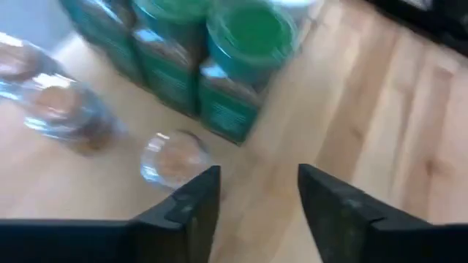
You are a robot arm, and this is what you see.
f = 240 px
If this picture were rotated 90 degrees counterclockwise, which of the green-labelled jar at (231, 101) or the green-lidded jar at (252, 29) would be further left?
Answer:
The green-lidded jar
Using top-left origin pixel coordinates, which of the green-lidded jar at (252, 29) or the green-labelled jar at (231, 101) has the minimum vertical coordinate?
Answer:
The green-lidded jar
